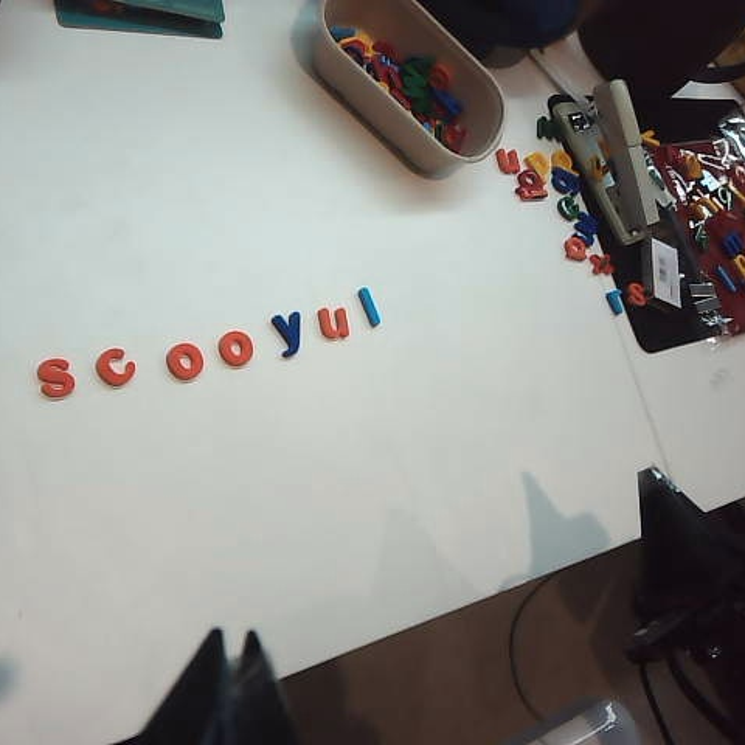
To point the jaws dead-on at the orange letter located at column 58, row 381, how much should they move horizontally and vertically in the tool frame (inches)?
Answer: Left 5.7 in, down 5.3 in
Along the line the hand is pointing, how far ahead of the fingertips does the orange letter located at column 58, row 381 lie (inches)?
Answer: 12.4 in
